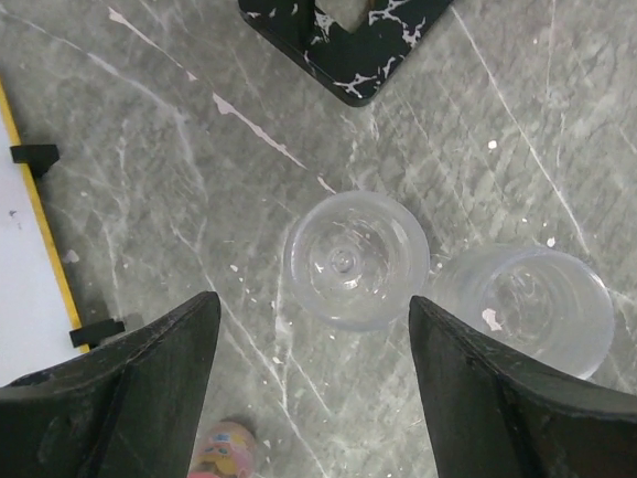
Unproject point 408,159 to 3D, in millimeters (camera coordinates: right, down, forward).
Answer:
(75, -66, 362)

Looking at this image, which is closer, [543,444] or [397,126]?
[543,444]

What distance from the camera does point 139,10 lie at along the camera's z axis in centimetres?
36.9

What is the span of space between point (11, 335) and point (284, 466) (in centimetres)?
22.6

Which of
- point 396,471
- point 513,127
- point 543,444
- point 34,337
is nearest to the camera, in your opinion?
point 543,444

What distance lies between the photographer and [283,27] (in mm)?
351

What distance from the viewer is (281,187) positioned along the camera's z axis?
35.9 cm

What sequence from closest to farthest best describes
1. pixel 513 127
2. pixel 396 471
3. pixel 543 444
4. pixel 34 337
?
pixel 543 444 → pixel 34 337 → pixel 396 471 → pixel 513 127

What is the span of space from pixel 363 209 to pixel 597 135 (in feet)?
0.959

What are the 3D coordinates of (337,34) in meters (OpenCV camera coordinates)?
(0.016, -0.164, 0.350)

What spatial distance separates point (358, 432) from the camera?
1.131ft

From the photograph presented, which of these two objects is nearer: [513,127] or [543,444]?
[543,444]

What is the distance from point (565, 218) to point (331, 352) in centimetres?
22.6

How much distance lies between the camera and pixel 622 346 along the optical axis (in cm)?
35.2

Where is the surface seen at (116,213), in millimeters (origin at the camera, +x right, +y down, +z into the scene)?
(-167, -21, 356)

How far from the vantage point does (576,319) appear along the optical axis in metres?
0.188

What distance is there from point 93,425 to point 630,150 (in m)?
0.436

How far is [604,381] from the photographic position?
0.350 m

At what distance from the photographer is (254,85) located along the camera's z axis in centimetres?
36.5

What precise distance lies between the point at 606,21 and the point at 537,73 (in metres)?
0.077

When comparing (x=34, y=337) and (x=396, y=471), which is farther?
(x=396, y=471)

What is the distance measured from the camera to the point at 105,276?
1.155 feet

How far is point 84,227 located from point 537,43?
0.413m
